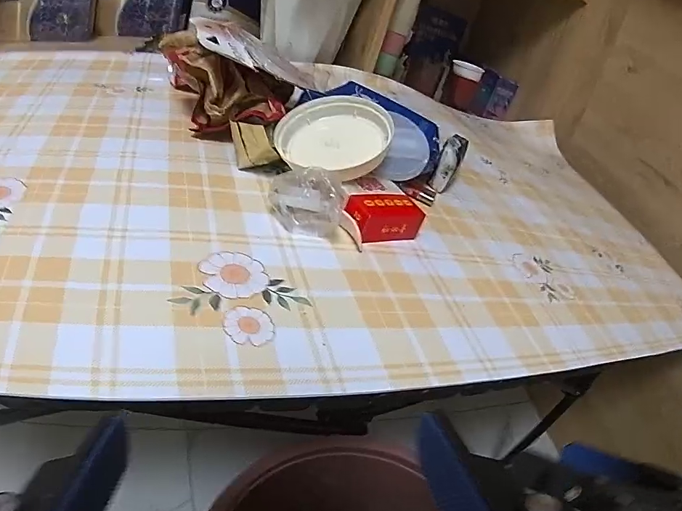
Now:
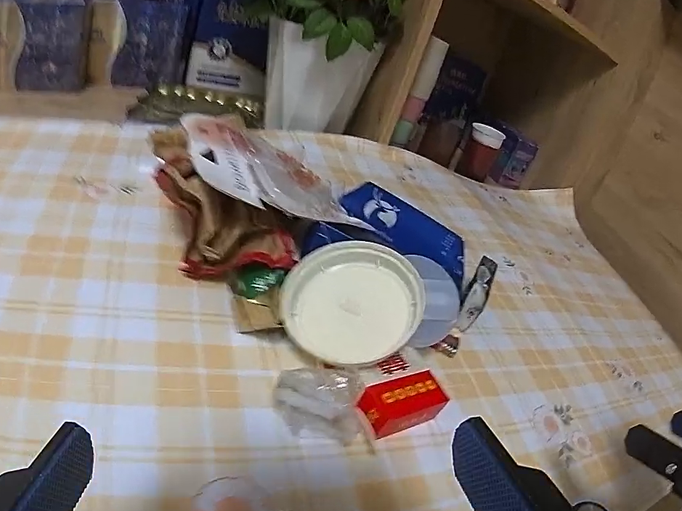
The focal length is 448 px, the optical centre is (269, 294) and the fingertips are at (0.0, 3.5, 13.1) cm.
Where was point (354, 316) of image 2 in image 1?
[335, 148]
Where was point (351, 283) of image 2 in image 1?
[333, 129]
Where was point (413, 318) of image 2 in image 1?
[386, 146]
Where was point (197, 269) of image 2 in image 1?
[203, 129]
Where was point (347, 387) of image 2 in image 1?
[333, 197]
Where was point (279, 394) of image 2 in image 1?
[273, 200]
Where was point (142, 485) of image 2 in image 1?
[153, 253]
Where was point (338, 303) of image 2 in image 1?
[323, 141]
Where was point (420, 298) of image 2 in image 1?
[391, 133]
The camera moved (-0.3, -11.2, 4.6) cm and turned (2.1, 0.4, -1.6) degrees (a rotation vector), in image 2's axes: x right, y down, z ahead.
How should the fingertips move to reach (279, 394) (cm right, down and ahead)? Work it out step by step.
In image 1: (273, 200)
Lens distortion: small
Without the rotation = (273, 200) rotated by (-2.1, -0.4, 1.6) degrees = (272, 217)
Disparity in y = 217 - 394 = -177 px
Pixels from centre = 217 - 294 = -77 px
Depth = (focal length * move down - pixels from centre * move ahead) / disparity = (448 * (-11.2) - (-77) * 4.6) / (-177) = (-5017.6 - (-354.2)) / (-177) = -4663.4 / (-177) = 26.3 cm
Right of the camera = (x - centre x) * depth / focal length = (279 - 269) * 26.3 / 448 = 0.6 cm
Down from the camera = (y - centre y) * depth / focal length = (394 - 294) * 26.3 / 448 = 5.9 cm
Offset = (right, down, depth) - fingertips = (0.6, 5.9, 26.3) - (0.0, 3.5, 13.1) = (0.6, 2.4, 13.2) cm
Between the fingers? no
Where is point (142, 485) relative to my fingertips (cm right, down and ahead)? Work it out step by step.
In image 1: (153, 253)
Lens distortion: too large to triangulate
Depth ≈ 20.5 cm
Right of the camera ≈ -6.4 cm
Down from the camera ≈ 9.6 cm
Offset = (right, down, depth) - fingertips = (-6.4, 9.6, 20.5) - (0.0, 3.5, 13.1) = (-6.4, 6.1, 7.4) cm
Between the fingers? no
